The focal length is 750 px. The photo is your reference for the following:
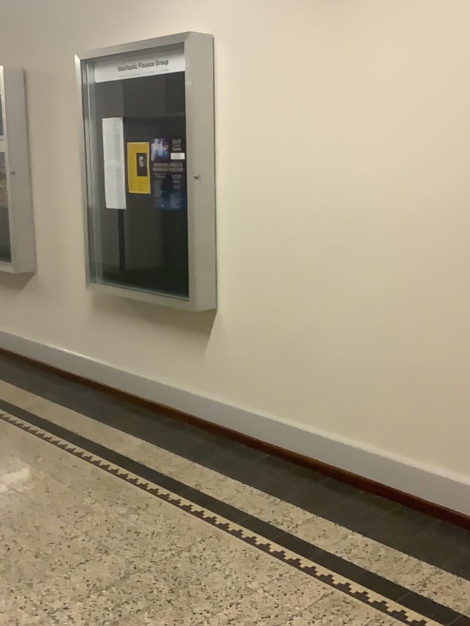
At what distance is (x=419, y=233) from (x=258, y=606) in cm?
162

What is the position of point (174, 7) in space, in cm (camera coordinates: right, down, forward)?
(-33, -170, 404)

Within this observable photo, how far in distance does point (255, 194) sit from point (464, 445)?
62.7 inches

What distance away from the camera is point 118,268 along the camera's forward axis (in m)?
4.64

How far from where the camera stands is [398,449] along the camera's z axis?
3.44 metres

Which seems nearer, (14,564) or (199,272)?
(14,564)

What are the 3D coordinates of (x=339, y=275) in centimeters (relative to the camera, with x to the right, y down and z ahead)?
(49, -18, 351)

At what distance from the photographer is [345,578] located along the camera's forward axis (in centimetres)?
279

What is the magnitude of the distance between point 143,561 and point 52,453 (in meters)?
1.24

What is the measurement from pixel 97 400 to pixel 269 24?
8.40 ft

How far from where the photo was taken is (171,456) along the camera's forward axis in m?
3.95

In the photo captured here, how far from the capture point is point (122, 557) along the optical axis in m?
2.97

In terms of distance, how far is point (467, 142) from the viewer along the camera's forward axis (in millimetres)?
2939

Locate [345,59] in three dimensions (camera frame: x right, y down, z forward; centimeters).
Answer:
(50, -114, 329)

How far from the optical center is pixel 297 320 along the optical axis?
12.3 ft

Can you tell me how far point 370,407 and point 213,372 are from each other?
1.07m

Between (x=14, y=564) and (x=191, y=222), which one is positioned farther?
(x=191, y=222)

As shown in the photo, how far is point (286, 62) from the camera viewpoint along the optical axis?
354 cm

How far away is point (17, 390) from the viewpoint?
4.96 meters

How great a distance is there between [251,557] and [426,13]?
7.49 feet
